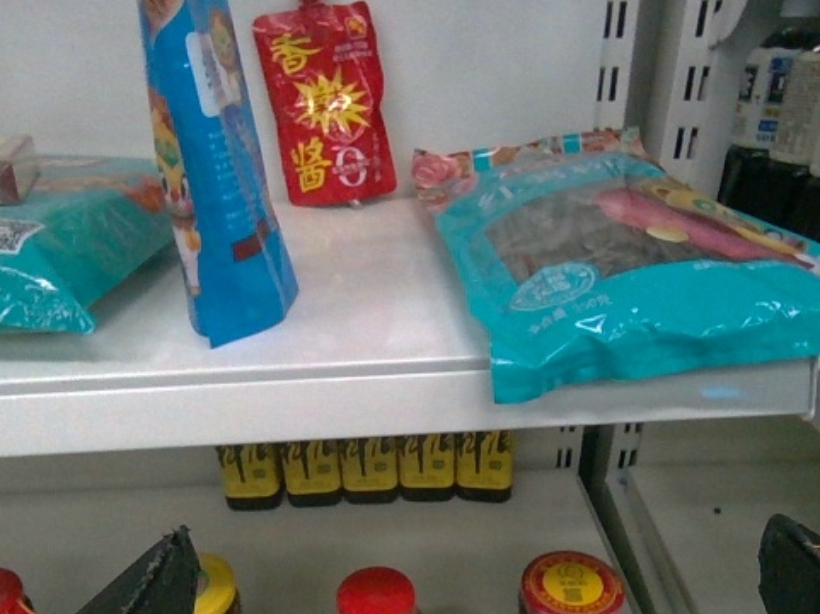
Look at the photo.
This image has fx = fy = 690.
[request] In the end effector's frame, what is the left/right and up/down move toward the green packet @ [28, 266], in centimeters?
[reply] To center the green packet @ [28, 266] on the tool axis, the gripper moves 18.5 centimeters to the left and 3.6 centimeters down.
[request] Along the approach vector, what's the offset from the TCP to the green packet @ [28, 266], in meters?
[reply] 0.234 meters ahead.
